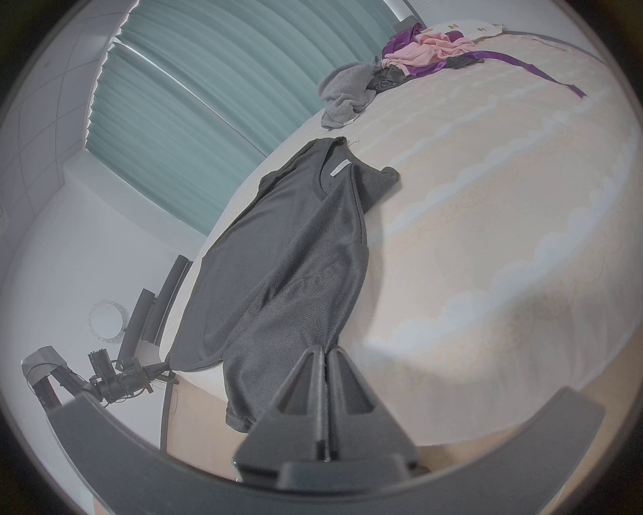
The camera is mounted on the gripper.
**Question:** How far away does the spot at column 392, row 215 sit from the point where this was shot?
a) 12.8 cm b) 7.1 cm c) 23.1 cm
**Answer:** a

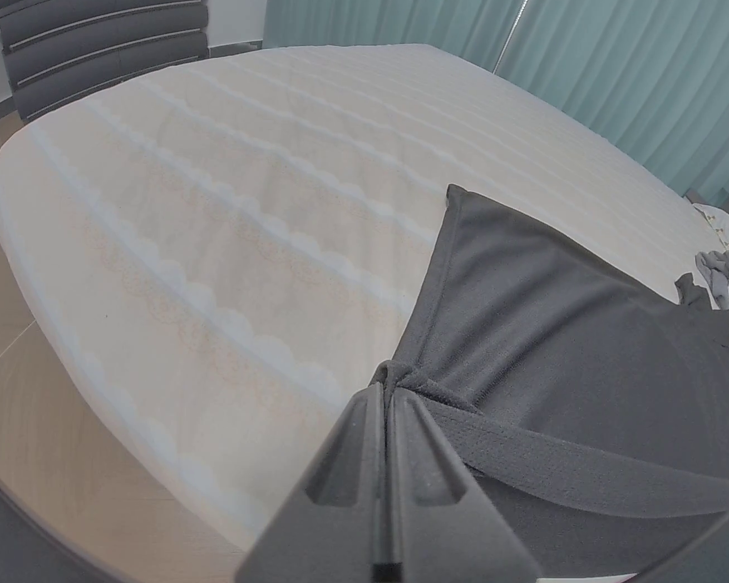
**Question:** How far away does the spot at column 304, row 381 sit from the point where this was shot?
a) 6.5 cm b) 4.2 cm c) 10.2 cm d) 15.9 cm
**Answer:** d

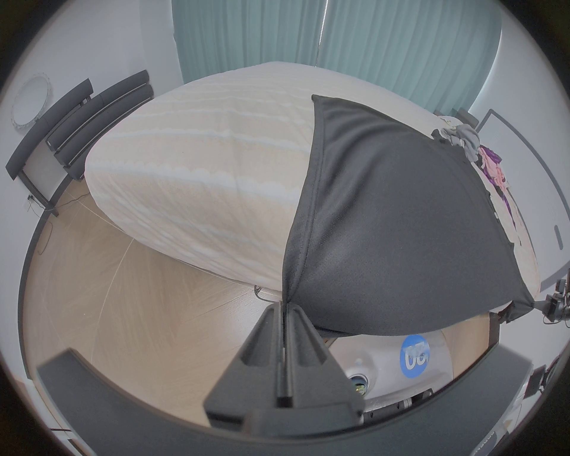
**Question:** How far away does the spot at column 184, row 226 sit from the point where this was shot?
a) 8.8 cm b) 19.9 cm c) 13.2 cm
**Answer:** b

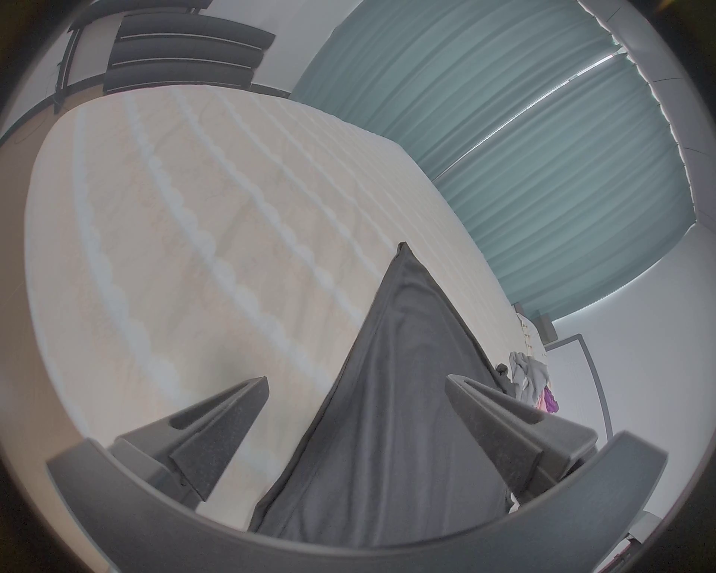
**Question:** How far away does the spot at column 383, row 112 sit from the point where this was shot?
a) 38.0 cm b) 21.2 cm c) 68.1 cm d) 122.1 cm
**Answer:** d

